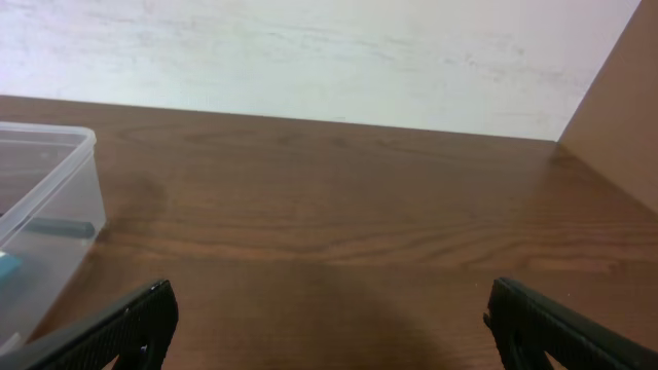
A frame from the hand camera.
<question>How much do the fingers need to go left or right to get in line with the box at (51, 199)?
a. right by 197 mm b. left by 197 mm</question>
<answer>b</answer>
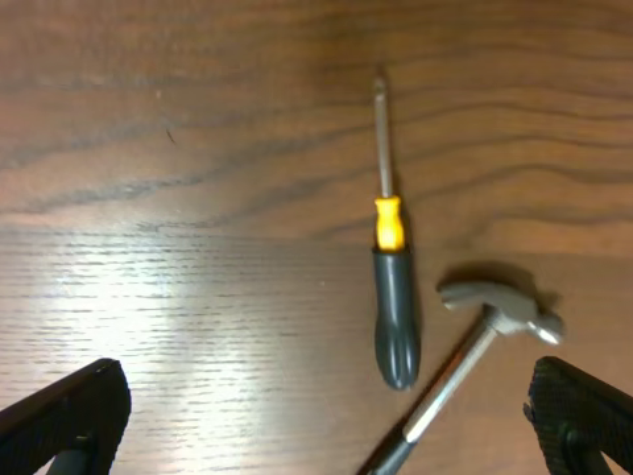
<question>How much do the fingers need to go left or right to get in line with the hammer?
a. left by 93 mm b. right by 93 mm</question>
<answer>b</answer>
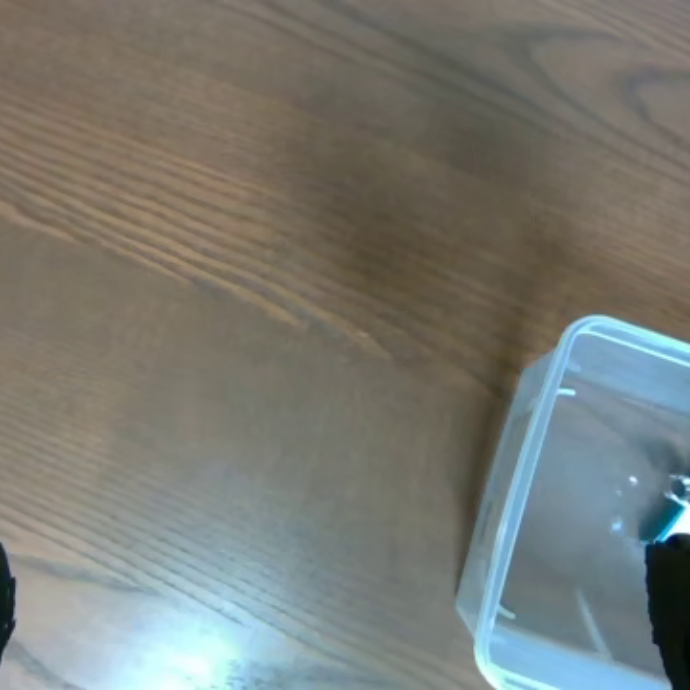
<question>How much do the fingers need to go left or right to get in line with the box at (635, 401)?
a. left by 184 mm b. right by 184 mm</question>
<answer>b</answer>
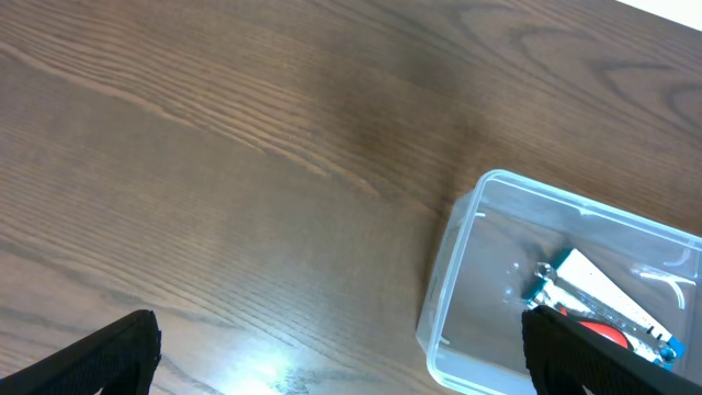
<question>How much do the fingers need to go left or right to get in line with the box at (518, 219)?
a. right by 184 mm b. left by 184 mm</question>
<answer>a</answer>
